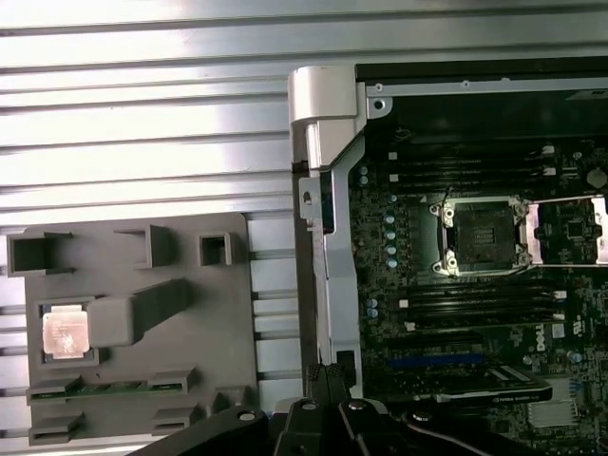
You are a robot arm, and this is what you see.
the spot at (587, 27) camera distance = 15.0 inches
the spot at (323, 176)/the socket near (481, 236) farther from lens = the socket near (481, 236)
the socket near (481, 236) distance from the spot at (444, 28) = 8.4 inches
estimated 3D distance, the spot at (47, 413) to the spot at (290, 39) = 17.3 inches
